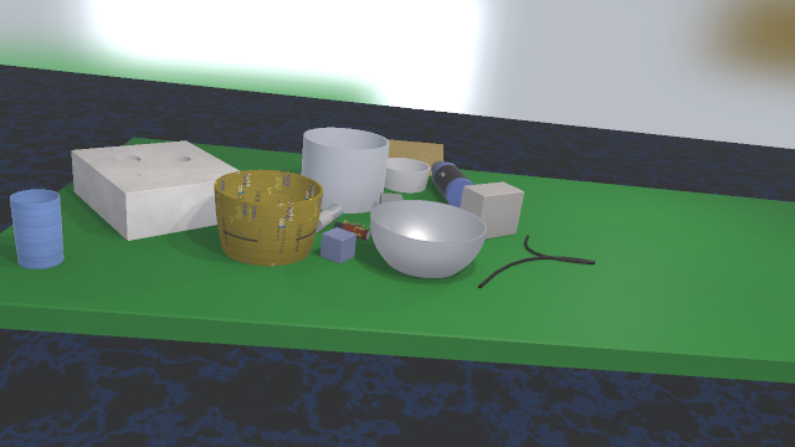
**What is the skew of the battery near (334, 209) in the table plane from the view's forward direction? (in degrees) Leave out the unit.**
16

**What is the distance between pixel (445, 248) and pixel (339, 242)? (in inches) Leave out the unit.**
5.2

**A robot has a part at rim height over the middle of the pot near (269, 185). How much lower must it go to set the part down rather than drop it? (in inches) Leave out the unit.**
3.0

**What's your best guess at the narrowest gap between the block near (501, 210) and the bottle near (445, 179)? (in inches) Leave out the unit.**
2.3

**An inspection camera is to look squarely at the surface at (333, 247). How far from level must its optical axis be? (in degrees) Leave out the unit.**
0

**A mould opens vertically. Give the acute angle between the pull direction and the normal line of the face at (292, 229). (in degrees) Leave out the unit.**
84

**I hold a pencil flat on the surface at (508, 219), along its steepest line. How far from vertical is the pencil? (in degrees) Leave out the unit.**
0

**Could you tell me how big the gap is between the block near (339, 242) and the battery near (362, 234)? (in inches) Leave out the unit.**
1.9

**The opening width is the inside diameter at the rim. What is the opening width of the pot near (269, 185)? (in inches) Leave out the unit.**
4.9

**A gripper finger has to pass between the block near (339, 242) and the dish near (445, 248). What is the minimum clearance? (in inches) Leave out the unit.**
0.7

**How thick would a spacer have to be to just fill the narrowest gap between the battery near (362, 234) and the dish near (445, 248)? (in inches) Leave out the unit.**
1.0

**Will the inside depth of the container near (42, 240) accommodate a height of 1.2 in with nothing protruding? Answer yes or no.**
yes

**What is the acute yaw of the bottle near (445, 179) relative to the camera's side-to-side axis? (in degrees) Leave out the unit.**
79

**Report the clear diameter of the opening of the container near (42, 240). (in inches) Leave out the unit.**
1.7

